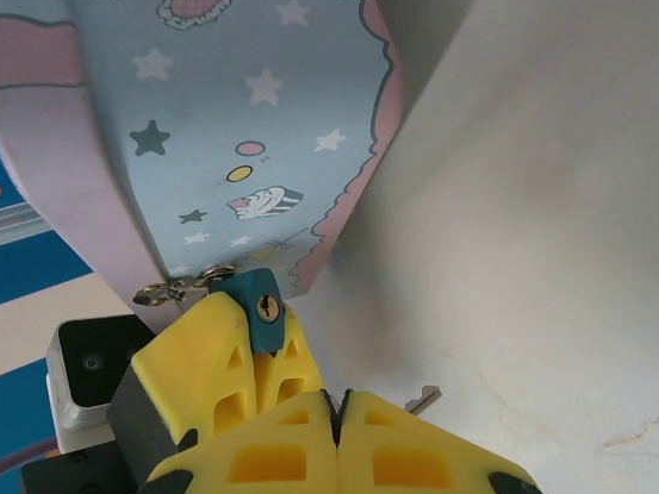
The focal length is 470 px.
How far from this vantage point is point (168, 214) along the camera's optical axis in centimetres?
11.0

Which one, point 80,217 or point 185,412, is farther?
point 185,412

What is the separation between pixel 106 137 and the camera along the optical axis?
88 mm

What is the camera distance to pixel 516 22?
10.1cm

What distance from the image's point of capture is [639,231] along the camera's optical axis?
9.2 centimetres

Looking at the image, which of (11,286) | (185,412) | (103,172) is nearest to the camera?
(103,172)

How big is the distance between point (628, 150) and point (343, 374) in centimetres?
23.1

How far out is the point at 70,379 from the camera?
0.613 feet

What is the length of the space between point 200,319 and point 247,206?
0.130 feet

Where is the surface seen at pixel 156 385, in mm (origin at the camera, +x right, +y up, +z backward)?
(-49, -39, -131)

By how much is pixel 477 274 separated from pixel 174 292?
0.315 feet

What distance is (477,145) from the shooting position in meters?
0.124

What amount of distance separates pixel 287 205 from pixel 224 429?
0.066 m

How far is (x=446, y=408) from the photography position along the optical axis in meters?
0.189

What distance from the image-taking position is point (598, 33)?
0.086 m

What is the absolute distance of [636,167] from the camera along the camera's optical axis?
0.291 feet

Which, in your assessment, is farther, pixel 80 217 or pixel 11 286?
pixel 11 286

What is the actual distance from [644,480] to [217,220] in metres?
0.123

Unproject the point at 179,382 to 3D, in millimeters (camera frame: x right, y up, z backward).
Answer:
(-42, -38, -129)

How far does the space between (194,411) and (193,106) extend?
7.8 centimetres

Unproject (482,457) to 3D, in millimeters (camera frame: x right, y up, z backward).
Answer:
(22, -31, -67)

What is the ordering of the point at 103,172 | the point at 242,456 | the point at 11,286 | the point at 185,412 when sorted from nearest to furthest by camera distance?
the point at 242,456, the point at 103,172, the point at 185,412, the point at 11,286

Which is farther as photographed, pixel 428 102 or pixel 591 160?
pixel 428 102
